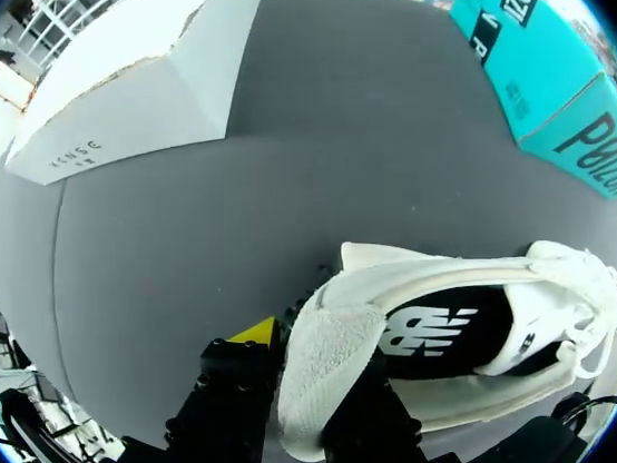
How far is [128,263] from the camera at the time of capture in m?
0.165

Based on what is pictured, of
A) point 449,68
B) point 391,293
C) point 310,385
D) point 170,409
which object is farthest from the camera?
point 449,68

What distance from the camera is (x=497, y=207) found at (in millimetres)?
158

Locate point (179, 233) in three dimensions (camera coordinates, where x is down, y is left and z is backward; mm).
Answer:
(1, 101, -166)

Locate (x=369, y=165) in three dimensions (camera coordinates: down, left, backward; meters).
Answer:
(-0.050, -0.046, -0.168)

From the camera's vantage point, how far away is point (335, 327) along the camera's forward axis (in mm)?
73

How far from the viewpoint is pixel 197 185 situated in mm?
172

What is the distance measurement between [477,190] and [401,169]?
2.92 inches

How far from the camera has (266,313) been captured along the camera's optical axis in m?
0.155

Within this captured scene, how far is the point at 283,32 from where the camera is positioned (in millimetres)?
199

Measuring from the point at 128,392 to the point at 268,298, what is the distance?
0.201 meters

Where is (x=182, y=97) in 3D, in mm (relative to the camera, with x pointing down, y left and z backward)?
(-91, 84, -123)

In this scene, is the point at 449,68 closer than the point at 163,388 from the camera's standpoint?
No

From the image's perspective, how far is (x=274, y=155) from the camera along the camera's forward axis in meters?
0.172

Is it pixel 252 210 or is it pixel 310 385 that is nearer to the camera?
pixel 310 385

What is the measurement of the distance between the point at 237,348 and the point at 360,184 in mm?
133

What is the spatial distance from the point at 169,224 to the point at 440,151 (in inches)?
9.14

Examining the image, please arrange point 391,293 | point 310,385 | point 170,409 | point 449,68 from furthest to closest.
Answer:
1. point 449,68
2. point 170,409
3. point 391,293
4. point 310,385

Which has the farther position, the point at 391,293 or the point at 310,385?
the point at 391,293

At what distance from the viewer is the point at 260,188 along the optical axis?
169 millimetres

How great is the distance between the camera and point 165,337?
0.154 m

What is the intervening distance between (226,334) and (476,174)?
0.241 metres

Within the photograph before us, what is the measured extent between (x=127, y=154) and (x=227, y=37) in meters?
0.154
